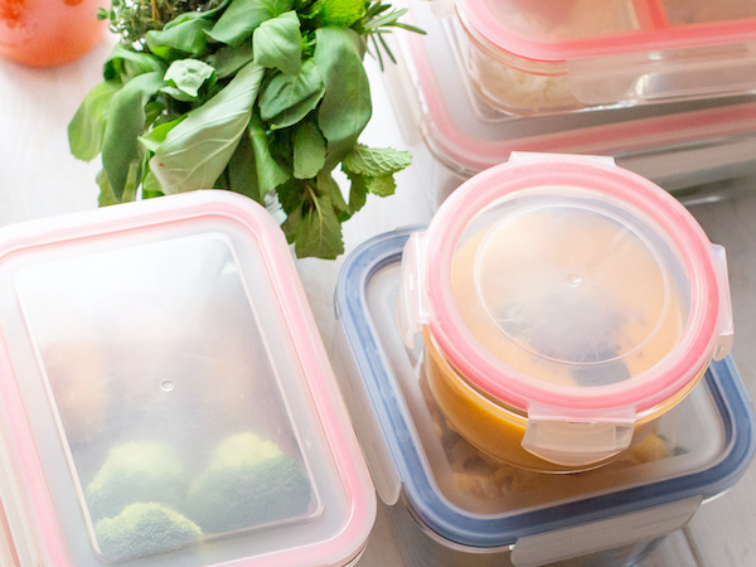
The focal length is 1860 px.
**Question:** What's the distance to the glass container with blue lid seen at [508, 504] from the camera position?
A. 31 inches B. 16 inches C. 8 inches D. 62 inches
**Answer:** A. 31 inches

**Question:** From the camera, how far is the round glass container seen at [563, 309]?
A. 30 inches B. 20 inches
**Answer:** A. 30 inches

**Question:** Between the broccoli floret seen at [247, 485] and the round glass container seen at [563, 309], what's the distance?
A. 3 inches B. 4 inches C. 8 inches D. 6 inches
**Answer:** D. 6 inches

